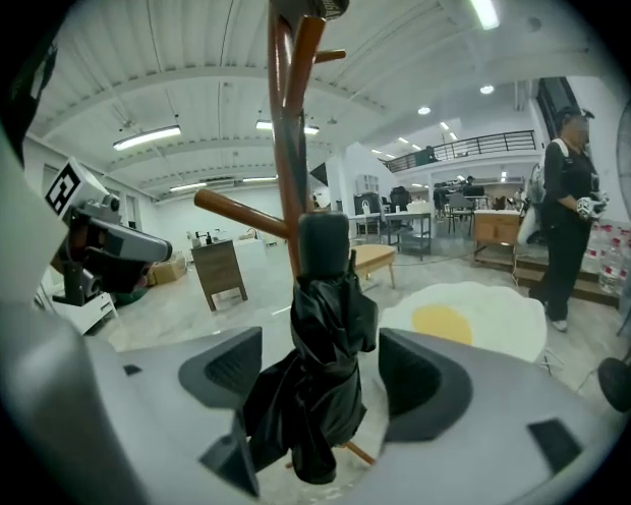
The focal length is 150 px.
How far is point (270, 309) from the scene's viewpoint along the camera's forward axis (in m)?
1.558

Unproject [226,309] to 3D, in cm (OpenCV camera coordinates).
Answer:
(-105.6, 66.7, 161.2)

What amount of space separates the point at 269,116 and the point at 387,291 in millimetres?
3404

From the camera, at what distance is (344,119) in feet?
8.280

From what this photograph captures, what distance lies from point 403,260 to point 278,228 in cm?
261.8

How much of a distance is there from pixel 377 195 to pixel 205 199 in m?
3.948

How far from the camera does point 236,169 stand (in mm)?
4181

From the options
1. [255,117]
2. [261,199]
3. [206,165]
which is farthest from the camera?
[261,199]

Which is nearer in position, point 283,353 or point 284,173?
point 284,173

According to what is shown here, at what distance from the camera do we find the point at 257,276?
8.885 feet

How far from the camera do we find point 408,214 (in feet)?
7.281

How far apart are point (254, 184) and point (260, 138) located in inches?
97.70

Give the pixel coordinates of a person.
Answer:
(568, 198)

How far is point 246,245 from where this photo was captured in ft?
10.745

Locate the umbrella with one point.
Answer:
(314, 370)

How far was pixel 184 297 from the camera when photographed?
78.55 inches

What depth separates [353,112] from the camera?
2273mm

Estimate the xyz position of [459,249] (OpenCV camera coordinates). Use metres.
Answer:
(2.260, -0.043, 1.864)

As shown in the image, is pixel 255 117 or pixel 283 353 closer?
pixel 283 353
